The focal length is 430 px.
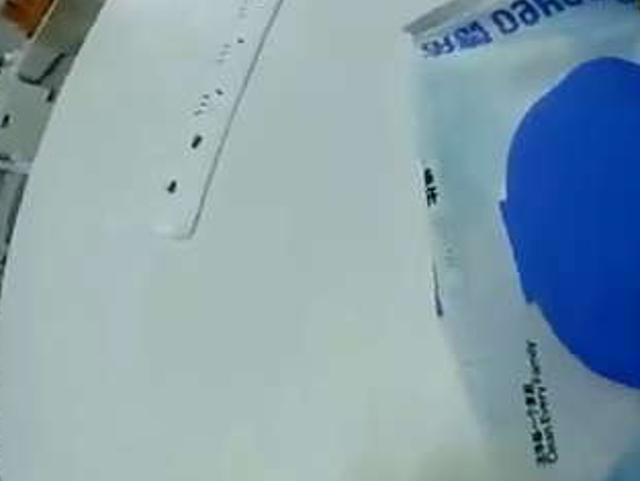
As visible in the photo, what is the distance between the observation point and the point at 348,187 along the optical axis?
0.188 meters

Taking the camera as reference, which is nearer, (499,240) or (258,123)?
(499,240)

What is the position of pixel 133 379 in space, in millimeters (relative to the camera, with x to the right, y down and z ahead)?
(-127, 88, 261)

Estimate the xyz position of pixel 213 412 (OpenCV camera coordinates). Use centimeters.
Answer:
(-5.6, 8.6, 20.6)

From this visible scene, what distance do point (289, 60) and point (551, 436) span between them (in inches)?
9.01

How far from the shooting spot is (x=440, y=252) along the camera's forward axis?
0.505 feet

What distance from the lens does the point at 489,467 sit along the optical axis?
122 mm

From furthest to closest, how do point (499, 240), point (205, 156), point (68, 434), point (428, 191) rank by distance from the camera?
1. point (68, 434)
2. point (205, 156)
3. point (428, 191)
4. point (499, 240)

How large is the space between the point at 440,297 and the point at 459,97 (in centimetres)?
7.9

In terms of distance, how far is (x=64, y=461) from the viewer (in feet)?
1.069

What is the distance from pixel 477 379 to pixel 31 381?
0.511 m

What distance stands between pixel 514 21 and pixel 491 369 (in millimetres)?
129

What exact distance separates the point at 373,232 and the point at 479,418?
0.273 ft

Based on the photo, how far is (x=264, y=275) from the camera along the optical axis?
20.6 cm

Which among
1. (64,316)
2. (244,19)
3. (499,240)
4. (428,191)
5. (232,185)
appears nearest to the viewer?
(499,240)

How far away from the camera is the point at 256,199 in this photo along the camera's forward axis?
0.223 meters

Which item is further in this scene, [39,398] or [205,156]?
[39,398]

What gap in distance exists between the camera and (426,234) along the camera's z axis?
160 millimetres

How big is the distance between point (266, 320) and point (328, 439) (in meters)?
0.062

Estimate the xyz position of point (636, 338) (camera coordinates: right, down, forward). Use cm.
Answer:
(9.1, 2.5, 9.9)

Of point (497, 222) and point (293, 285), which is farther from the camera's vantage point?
point (293, 285)

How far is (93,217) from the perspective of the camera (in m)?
0.368

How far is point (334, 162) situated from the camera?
197 mm
